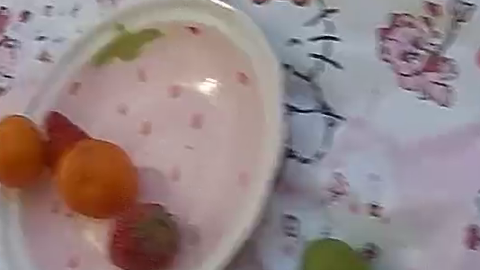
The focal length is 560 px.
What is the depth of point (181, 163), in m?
0.304
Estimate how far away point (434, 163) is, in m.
0.216
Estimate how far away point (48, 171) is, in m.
0.346
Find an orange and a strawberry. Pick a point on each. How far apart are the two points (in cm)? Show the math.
Orange: pixel (93, 175), depth ≈ 28.7 cm
Strawberry: pixel (143, 236), depth ≈ 26.2 cm
Difference across the image ≈ 4.2 cm
Depth difference = 28.7 - 26.2 = 2.5 cm
Total distance = √(difference across the image² + depth difference²) = √(4.2² + 2.5²) = 4.9 cm
